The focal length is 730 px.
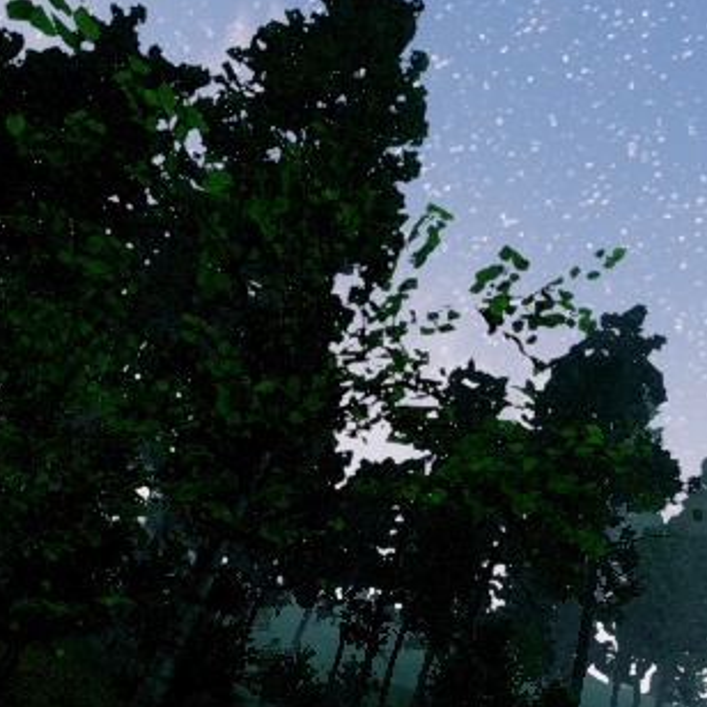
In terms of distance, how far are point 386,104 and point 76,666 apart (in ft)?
142

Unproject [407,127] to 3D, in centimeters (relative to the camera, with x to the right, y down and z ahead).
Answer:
(390, -1669, 5558)

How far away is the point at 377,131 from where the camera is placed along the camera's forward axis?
2129 inches

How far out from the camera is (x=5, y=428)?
1896cm

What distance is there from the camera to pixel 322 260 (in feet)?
47.6

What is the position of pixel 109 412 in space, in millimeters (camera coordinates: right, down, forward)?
(-4399, 1067, 12953)

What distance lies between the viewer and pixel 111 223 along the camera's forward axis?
48784mm

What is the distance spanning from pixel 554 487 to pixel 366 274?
43.0 metres

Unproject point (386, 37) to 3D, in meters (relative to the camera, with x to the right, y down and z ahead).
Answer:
(2.35, -23.17, 55.38)

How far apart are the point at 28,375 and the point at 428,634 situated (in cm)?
5622

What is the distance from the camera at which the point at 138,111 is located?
12.8m

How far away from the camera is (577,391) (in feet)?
229

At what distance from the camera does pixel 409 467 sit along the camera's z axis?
66.7 meters

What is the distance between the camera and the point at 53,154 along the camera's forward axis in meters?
12.4

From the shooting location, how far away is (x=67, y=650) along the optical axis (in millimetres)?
37354
